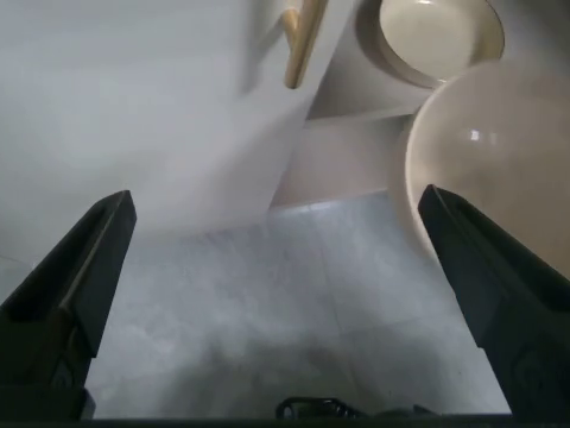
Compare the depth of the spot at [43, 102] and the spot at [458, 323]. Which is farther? The spot at [458, 323]
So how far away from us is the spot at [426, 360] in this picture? 78.4 cm
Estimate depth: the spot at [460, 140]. 29.9 cm
